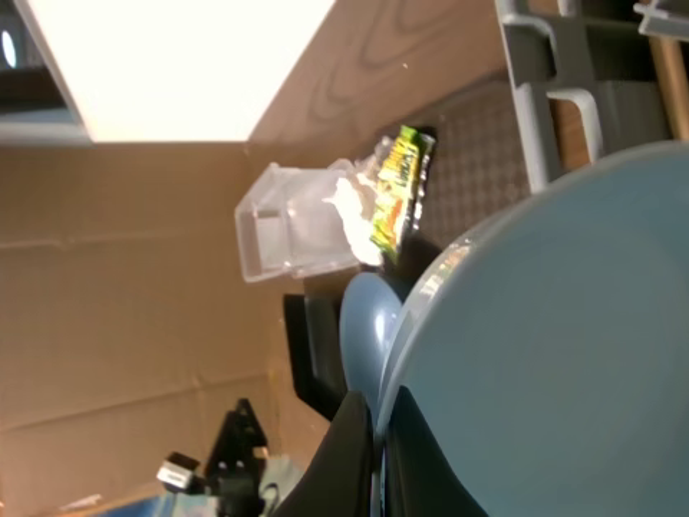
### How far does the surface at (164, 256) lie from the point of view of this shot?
The surface at (164, 256) has a depth from the camera of 45.1 in.

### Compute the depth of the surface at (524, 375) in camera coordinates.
From the viewpoint of this photo, the surface at (524, 375) is 5.1 in away.

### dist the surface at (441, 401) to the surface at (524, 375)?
Measured in 3D, the distance from the surface at (441, 401) to the surface at (524, 375) is 1.0 in.

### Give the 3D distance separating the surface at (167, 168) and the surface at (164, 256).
The real-world distance between the surface at (167, 168) and the surface at (164, 256) is approximately 8.4 in.

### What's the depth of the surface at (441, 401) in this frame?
Looking through the camera, the surface at (441, 401) is about 4.8 in away.

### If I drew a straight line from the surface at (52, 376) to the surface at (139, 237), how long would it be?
The surface at (52, 376) and the surface at (139, 237) sit about 14.0 in from each other.

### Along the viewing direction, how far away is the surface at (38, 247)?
The surface at (38, 247) has a depth from the camera of 41.6 in.

